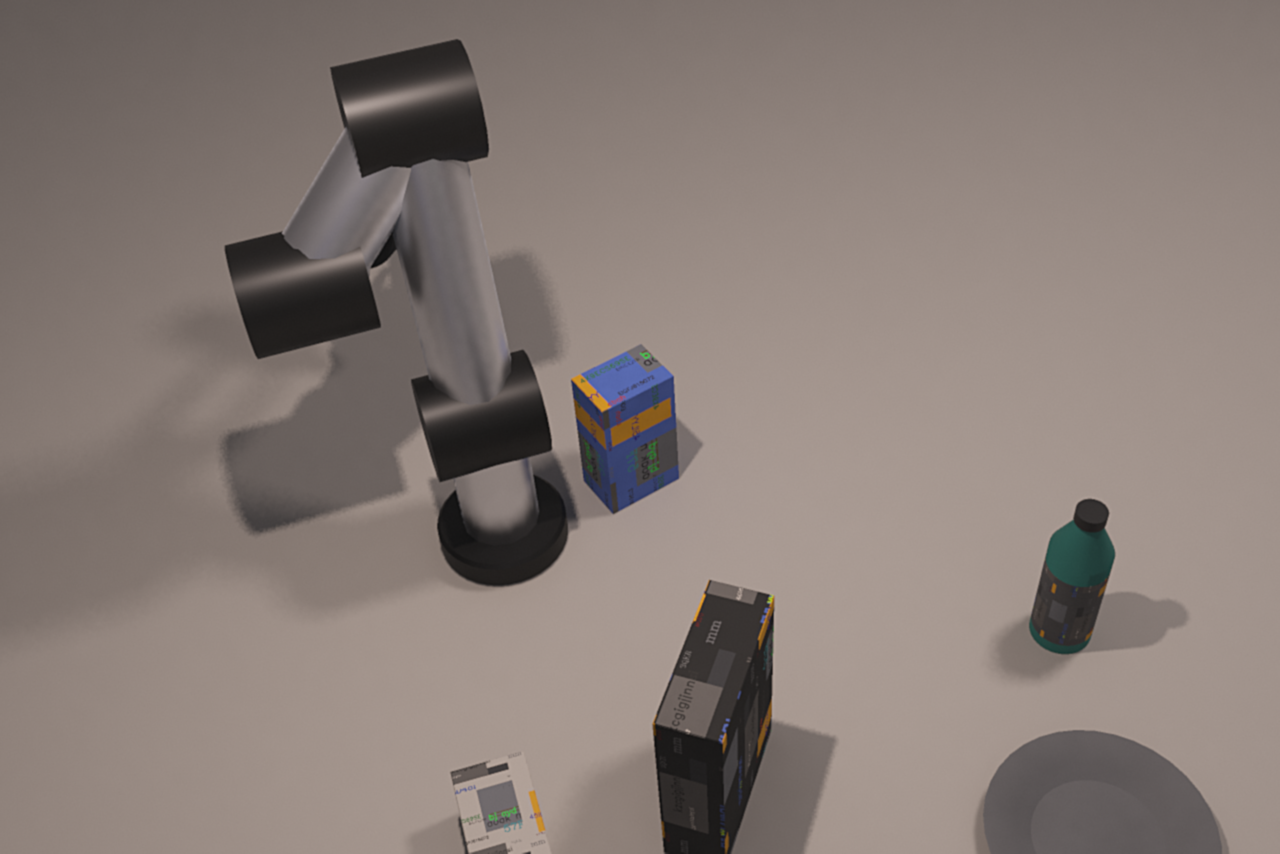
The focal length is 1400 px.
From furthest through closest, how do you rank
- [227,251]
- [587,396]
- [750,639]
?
[587,396] → [227,251] → [750,639]

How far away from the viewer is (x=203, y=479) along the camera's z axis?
162.9cm

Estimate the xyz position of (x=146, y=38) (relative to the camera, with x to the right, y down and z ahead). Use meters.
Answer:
(-0.823, -0.648, 2.335)

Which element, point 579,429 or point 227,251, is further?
point 579,429

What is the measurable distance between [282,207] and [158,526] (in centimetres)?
58.7

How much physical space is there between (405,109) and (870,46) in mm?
1184

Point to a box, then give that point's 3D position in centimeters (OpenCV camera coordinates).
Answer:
(626,427), at (-1.4, 0.1, 147.8)

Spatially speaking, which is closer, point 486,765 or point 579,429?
point 486,765

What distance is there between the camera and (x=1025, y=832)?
126.3cm

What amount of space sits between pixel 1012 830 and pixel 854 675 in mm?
215

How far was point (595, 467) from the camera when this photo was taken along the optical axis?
60.52 inches

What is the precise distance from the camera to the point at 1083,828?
1265 millimetres

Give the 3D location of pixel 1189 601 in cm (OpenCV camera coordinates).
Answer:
(56.3, 17.9, 143.5)

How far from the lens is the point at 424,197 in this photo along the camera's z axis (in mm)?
1253

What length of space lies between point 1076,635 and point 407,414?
0.80m

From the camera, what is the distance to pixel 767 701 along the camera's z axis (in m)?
1.29

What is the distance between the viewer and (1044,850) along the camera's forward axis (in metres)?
1.25

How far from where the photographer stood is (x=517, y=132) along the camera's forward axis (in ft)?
6.84
